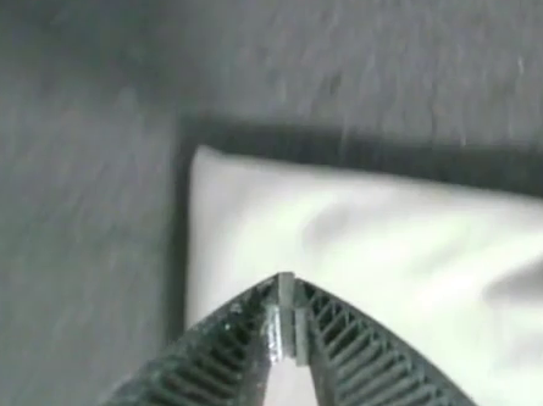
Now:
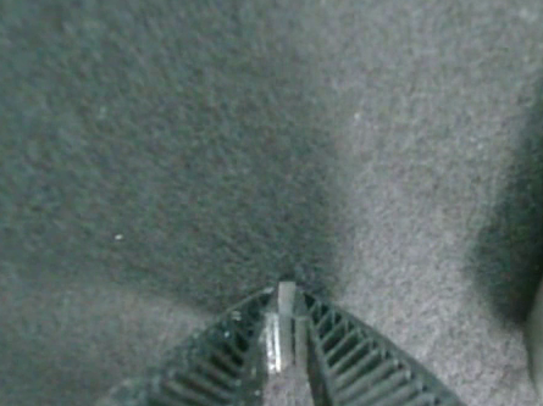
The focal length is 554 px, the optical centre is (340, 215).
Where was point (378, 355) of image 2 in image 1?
on the gripper
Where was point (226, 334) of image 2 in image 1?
on the gripper
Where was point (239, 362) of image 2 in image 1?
on the gripper
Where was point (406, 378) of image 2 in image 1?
on the gripper
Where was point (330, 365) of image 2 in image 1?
on the gripper
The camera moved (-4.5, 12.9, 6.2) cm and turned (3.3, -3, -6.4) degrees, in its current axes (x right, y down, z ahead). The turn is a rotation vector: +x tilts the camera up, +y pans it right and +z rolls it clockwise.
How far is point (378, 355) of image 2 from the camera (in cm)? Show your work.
Same point in image 1: it moves with the camera, so can't triangulate
Depth by eye ≈ 10.2 cm
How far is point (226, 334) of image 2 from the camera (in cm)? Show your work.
Same point in image 1: it moves with the camera, so can't triangulate
Depth by eye ≈ 10.8 cm
